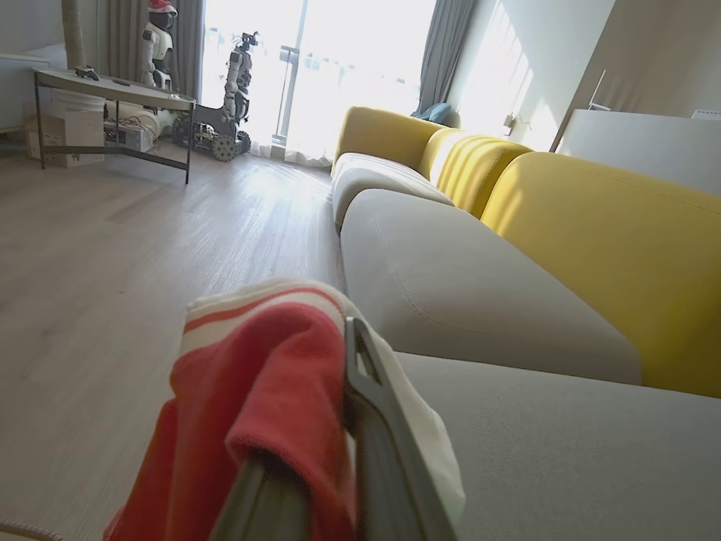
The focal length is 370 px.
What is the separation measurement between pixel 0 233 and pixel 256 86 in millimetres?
2878

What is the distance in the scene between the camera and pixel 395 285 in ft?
2.700

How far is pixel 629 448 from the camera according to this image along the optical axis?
45.9 centimetres

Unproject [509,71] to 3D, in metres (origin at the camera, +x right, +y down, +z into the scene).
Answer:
(0.989, -1.331, 2.550)

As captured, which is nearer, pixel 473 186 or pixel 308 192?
pixel 473 186

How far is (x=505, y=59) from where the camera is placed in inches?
105.35

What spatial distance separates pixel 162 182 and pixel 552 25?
95.87 inches

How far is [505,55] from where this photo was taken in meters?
2.673

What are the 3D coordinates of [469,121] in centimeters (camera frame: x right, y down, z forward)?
(84.7, -117.3, 300.3)

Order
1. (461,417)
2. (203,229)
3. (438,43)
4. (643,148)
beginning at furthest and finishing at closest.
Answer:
(438,43) > (203,229) > (643,148) > (461,417)

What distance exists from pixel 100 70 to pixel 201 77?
80.7 cm

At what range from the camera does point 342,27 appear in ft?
11.401

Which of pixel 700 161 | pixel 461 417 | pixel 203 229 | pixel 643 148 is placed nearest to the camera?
pixel 461 417

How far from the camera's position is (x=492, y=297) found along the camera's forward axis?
795mm

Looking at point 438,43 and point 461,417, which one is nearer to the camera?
point 461,417

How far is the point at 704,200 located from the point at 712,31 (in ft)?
4.211

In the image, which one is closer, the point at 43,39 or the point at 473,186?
the point at 473,186

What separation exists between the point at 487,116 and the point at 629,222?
1.984 meters

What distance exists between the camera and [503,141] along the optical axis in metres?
1.858

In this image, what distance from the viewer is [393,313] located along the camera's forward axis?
769 mm

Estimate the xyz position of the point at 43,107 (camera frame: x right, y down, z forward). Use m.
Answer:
(-1.616, -0.831, 1.744)

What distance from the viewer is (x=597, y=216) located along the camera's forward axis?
1.068 m

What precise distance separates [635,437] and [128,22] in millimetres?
3921
